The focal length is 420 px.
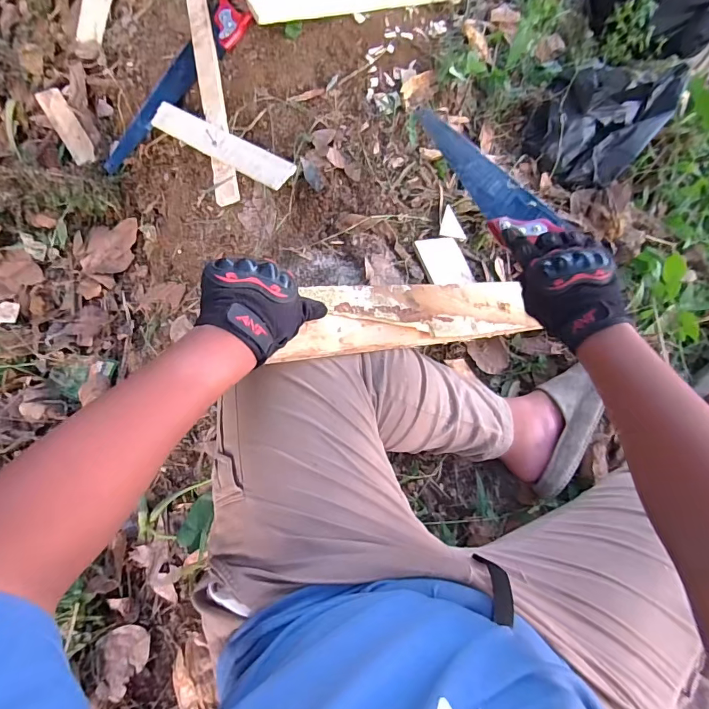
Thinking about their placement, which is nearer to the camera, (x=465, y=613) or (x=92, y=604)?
(x=465, y=613)

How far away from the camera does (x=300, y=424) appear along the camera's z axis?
1.549 feet

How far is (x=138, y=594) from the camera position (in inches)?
23.82

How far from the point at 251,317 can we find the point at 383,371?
21.3cm

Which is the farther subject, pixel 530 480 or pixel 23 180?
pixel 23 180

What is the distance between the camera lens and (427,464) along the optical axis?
2.152 feet

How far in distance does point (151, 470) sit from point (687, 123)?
5.136 feet

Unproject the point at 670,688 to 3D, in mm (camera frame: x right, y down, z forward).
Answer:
(340, 359, 462)

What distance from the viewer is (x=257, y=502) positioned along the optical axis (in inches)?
17.84

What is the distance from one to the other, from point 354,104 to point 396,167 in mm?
145

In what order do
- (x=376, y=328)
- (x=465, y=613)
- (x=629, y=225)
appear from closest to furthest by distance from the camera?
(x=465, y=613) → (x=376, y=328) → (x=629, y=225)

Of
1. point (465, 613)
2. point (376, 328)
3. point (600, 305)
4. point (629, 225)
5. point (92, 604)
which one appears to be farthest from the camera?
point (629, 225)

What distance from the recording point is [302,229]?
763 mm

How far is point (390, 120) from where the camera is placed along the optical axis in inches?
32.77

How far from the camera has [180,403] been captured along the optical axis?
0.33 meters

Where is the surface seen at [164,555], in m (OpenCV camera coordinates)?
(-0.279, 0.295, 0.608)

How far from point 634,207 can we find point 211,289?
945 millimetres

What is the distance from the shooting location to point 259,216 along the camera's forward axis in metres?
0.75

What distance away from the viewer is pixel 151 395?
0.32m

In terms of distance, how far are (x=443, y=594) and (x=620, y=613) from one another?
23.8 cm

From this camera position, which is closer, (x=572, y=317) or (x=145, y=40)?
(x=572, y=317)

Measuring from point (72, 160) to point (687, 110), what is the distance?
62.56 inches

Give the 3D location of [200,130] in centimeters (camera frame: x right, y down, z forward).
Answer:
(-27.9, -40.6, 76.3)
